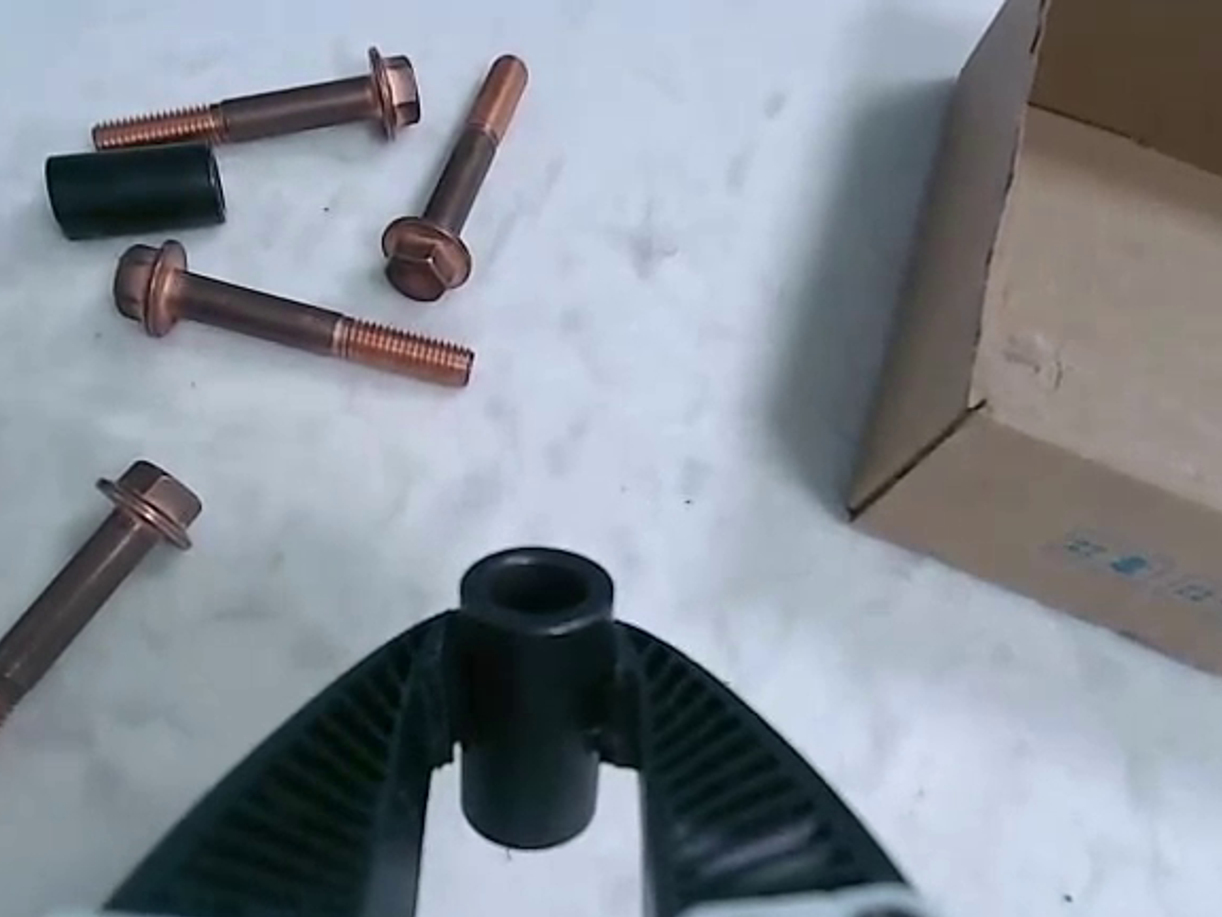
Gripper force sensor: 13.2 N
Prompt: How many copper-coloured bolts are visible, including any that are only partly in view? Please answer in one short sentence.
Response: There are four copper-coloured bolts visible.

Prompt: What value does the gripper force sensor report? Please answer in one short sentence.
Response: The gripper force sensor reports 13.2 N.

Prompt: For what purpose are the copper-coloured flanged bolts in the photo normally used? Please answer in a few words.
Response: Fastening parts together

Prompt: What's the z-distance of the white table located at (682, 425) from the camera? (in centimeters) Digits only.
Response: 20.7

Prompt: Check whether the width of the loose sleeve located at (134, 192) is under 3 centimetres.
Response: Yes.

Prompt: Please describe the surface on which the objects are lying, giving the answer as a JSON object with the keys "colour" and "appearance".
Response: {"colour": "white", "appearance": "mottled with grey marks"}

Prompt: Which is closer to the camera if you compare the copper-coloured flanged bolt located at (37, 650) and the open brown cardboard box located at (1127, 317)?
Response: copper-coloured flanged bolt

